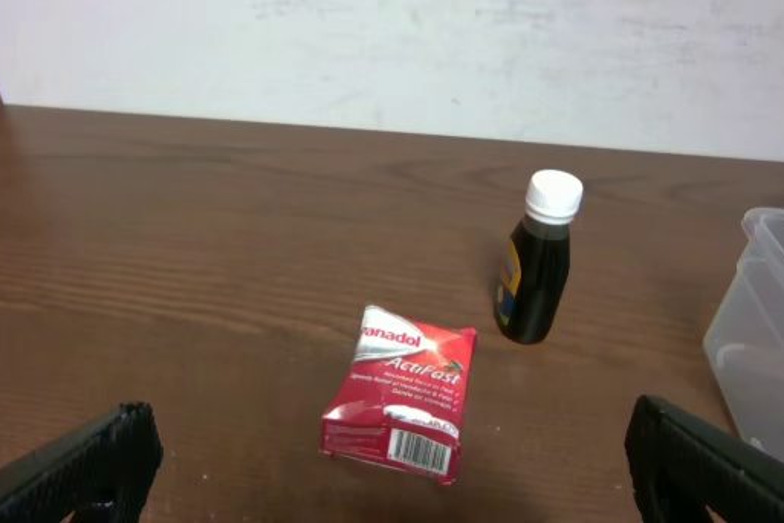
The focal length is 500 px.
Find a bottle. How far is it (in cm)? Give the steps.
Pixel: (538, 253)
Endpoints: (509, 247), (569, 265)
Size in pixels = √((569 − 509)² + (265 − 247)²) = 63 px
Real size ≈ 3.6 cm
Depth = focal length × real size / size in pixels = 500 × 3.6 / 63 = 28.6 cm
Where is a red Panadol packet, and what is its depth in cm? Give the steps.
Pixel: (393, 418)
Endpoints: (385, 465), (418, 323)
Size in pixels = √((418 − 385)² + (465 − 323)²) = 146 px
Real size ≈ 7.7 cm
Depth = focal length × real size / size in pixels = 500 × 7.7 / 146 = 26.4 cm
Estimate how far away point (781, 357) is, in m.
0.249
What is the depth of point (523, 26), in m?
0.504
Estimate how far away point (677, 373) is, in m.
0.314
